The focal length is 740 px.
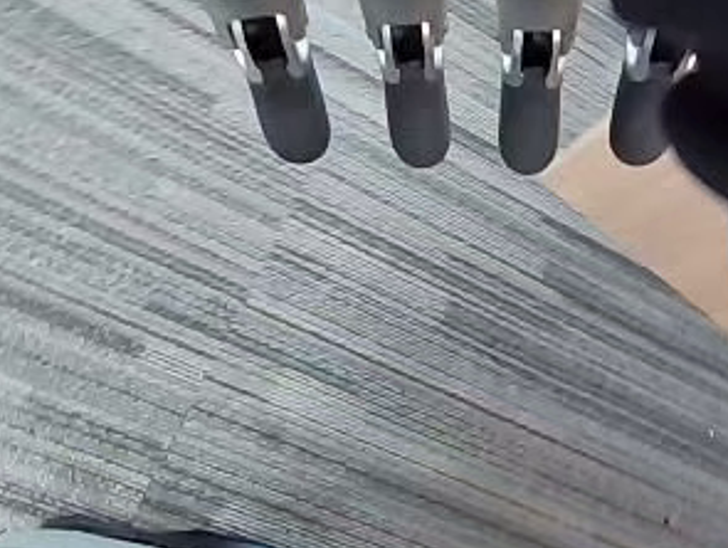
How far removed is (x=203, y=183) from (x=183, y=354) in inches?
5.34

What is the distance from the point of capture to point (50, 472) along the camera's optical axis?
1.869ft

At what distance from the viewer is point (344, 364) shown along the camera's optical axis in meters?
0.621

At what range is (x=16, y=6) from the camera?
2.079 feet

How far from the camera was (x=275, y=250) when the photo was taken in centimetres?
63.1

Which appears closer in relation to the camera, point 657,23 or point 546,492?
point 657,23

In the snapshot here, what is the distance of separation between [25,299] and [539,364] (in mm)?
401

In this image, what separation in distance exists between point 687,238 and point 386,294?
25.3 cm

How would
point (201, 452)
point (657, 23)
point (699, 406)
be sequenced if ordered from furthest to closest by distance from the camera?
point (699, 406)
point (201, 452)
point (657, 23)

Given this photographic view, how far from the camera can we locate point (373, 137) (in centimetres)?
66.8

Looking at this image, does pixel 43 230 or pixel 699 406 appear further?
pixel 699 406

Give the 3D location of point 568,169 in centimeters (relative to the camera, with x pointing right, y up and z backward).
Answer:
(16.5, 8.5, -58.4)

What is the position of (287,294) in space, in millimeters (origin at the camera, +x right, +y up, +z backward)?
(-58, -17, -625)

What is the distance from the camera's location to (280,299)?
62.3 centimetres

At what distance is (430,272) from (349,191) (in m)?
0.098

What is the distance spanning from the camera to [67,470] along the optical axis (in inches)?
22.51

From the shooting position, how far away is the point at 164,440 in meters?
0.586

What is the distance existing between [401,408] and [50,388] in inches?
9.95

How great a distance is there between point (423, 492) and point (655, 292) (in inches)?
11.51

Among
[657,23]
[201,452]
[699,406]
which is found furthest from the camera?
[699,406]

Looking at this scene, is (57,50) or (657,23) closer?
(657,23)

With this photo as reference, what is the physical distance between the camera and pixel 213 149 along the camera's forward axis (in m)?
0.639

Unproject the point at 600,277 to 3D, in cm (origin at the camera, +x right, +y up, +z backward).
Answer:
(22.4, -0.3, -68.0)
